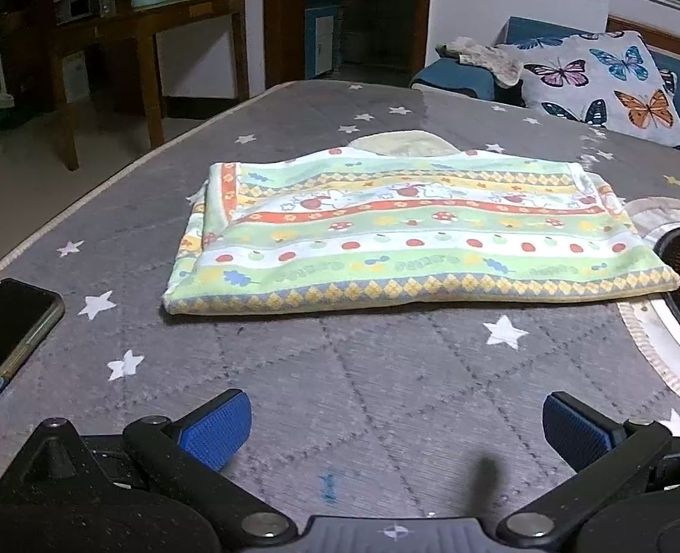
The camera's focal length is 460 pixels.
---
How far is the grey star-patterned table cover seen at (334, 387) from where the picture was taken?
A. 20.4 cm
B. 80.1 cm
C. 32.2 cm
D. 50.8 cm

A.

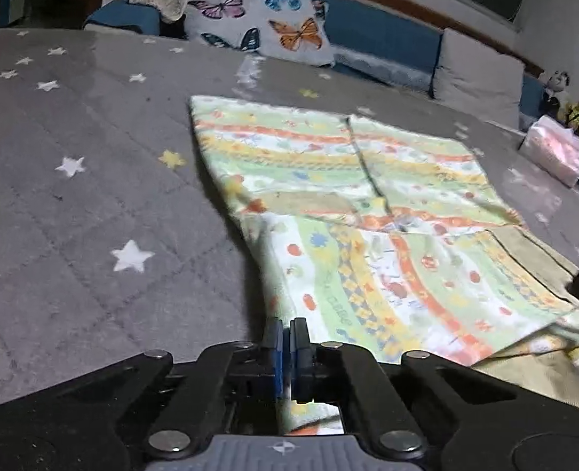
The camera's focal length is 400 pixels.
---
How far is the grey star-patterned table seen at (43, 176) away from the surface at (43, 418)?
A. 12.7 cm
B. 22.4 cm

B.

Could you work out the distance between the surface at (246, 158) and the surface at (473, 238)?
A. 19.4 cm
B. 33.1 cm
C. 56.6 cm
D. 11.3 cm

A.

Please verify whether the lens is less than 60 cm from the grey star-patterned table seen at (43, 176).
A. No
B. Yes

B.

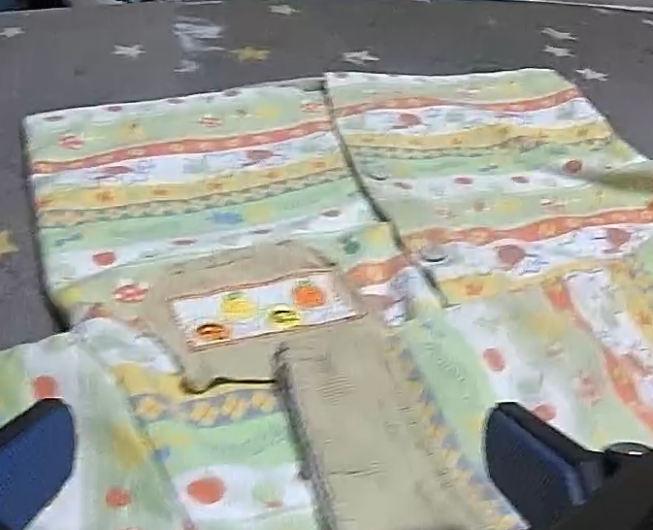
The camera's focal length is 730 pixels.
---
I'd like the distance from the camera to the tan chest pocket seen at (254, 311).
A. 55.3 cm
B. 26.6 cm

B.

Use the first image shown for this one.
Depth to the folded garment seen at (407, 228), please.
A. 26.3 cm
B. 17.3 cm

A.

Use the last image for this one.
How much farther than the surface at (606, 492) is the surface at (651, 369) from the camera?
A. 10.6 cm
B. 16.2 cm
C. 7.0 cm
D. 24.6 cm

B.

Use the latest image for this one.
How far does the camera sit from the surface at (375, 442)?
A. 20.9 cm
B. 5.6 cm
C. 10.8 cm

A.

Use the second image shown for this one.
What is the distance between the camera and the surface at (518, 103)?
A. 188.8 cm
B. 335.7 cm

A.

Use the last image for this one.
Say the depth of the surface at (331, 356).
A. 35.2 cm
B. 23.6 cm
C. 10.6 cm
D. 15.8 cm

B.

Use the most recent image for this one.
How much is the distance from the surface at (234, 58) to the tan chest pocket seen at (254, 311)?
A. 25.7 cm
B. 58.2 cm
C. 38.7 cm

A.

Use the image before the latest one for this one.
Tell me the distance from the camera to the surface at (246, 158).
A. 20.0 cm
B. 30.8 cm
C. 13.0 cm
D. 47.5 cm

B.

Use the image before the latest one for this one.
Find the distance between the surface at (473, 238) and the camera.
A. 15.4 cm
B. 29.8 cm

B.

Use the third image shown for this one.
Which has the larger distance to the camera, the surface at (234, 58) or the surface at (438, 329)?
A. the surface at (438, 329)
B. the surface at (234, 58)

B.

